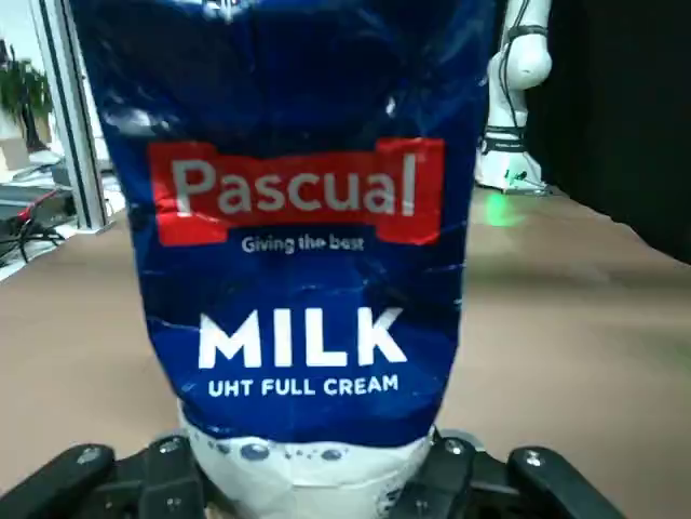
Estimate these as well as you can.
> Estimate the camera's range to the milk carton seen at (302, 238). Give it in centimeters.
Around 7.4 cm
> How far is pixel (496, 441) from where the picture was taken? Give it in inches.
Around 14.9 in
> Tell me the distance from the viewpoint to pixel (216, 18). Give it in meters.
Around 0.061 m
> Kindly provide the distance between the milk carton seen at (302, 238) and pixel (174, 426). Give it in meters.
Around 0.370 m
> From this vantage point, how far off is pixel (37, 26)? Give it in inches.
Around 26.9 in
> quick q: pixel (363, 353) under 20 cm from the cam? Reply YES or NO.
YES
